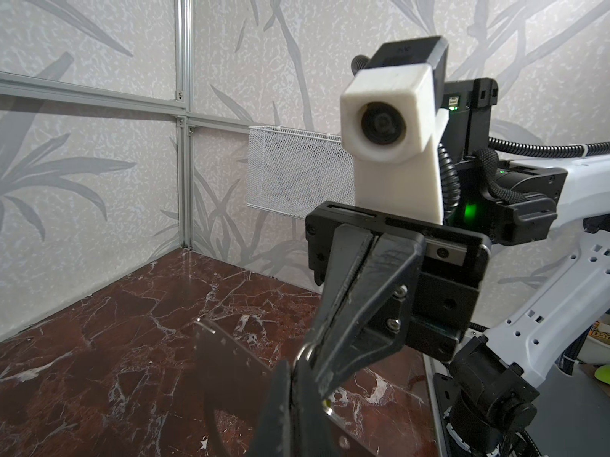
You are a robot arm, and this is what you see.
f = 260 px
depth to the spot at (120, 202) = 61.5 cm
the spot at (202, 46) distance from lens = 67.4 cm
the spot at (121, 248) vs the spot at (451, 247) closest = The spot at (451, 247)
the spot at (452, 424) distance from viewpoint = 39.9 cm
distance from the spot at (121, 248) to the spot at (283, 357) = 49.4 cm
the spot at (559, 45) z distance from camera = 49.7 cm
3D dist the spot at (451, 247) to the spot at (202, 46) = 79.2 cm
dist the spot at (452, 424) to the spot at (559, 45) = 65.2 cm
